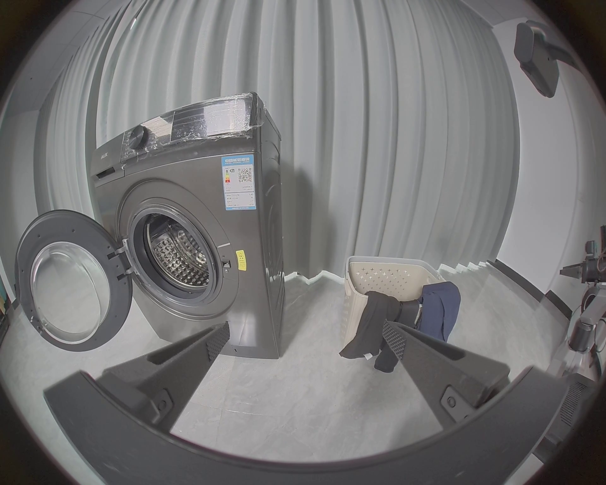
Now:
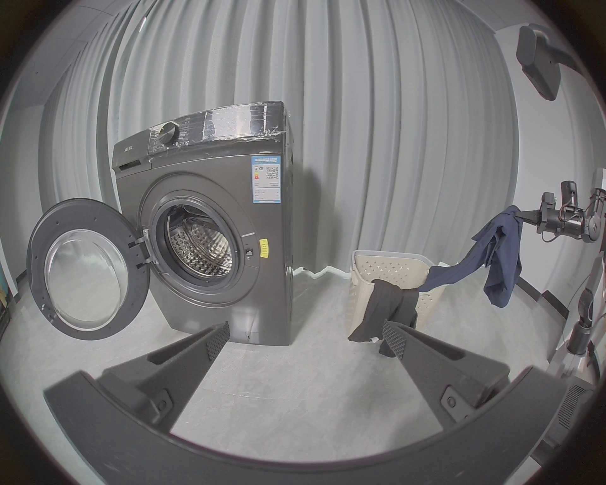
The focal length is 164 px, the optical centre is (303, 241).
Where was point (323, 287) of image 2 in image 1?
[317, 293]
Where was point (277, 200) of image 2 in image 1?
[252, 206]
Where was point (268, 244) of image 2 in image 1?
[245, 256]
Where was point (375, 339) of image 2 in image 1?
[368, 356]
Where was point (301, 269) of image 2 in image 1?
[295, 274]
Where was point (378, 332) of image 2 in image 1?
[373, 345]
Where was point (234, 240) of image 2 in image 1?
[210, 251]
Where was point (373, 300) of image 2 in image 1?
[367, 313]
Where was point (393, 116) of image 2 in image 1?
[389, 111]
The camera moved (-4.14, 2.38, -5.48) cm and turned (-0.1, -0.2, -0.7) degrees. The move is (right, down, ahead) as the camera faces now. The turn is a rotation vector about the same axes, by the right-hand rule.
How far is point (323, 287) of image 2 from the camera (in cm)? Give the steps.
Match in image 1: (317, 293)
Lens distortion: small
Without the rotation = (317, 293) rotated by (0.1, 0.2, 0.7) degrees = (317, 293)
Shift in x = 317 − 323 = -6 px, too small to triangulate
Depth by eye ≈ 102.5 cm
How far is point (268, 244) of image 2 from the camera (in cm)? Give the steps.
Match in image 1: (245, 256)
Lens distortion: small
Without the rotation = (245, 256) rotated by (0.1, 0.2, 0.7) degrees = (245, 255)
Shift in x = 245 − 268 = -23 px
Pixels from centre = 245 − 303 = -58 px
Depth = (focal length × move right − pixels from centre × move ahead) / shift = (164 × (-4.14) − (-58) × (-5.48)) / (-23) = (-678.96 − 317.84) / (-23) = -996.8 / (-23) = 43.3 cm
